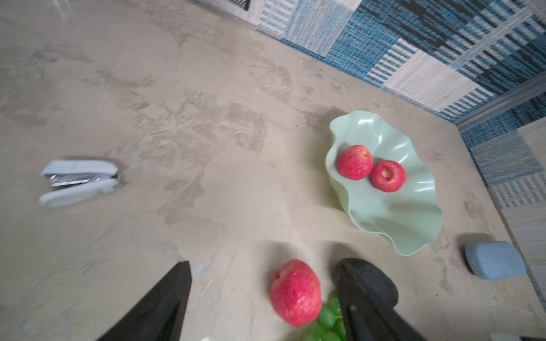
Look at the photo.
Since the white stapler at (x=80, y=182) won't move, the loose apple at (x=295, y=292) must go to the left in the image to meet it.
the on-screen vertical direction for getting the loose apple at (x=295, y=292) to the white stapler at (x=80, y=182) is up
